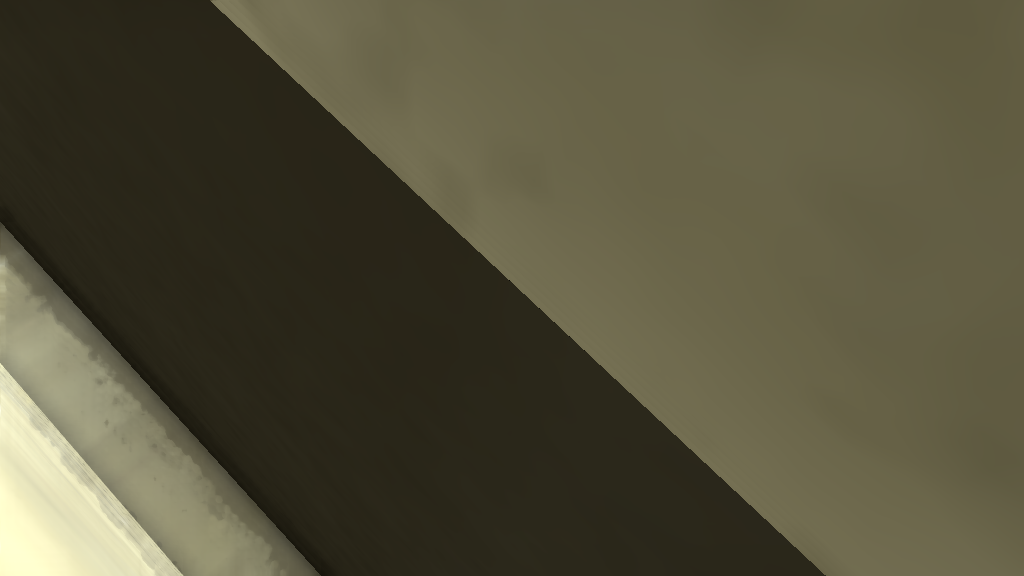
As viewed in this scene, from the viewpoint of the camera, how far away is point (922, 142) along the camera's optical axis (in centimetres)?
21.5

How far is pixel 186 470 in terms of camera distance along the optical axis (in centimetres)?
200.4

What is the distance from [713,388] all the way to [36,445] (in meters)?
0.468

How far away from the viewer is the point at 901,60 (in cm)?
20.6

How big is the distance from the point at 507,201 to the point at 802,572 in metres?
0.192

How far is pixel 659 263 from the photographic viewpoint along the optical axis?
32.3 centimetres

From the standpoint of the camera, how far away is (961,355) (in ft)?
0.814

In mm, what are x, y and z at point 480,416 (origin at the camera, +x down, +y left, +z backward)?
(75, 18, -564)

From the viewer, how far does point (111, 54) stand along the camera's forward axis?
2.132 ft

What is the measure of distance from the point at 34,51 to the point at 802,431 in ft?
2.450

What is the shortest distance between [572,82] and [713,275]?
2.96 inches

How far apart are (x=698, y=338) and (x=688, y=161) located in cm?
8.0

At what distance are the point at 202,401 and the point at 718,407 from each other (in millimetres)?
1318

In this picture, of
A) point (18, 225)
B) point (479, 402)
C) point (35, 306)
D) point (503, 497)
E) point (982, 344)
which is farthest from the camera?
point (35, 306)

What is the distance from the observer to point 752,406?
13.30 inches

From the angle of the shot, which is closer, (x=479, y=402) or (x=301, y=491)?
(x=479, y=402)

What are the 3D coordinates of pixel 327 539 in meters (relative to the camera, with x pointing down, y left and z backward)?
(0.388, 0.284, -1.484)

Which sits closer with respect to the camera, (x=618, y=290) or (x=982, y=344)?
(x=982, y=344)

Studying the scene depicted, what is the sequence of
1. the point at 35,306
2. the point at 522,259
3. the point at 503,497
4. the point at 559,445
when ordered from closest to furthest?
the point at 522,259, the point at 559,445, the point at 503,497, the point at 35,306

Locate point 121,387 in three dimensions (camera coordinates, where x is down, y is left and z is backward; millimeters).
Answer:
(213, 838, -2065)

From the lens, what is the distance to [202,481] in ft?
6.557

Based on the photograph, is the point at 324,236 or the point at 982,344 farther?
the point at 324,236

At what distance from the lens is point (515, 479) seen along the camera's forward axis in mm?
592
